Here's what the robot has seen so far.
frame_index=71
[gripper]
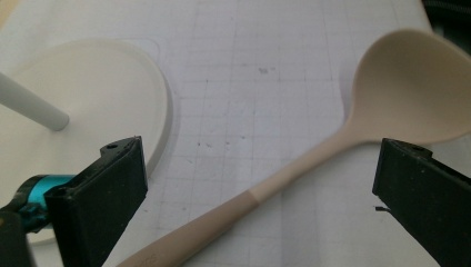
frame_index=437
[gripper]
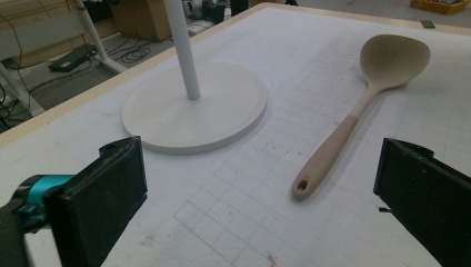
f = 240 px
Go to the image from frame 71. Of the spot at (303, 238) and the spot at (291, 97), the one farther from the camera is the spot at (291, 97).
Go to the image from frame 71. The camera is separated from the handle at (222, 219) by 6.7 in.
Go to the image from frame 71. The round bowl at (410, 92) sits 7.4 in from the camera.
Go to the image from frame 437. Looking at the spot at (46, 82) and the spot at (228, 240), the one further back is the spot at (46, 82).
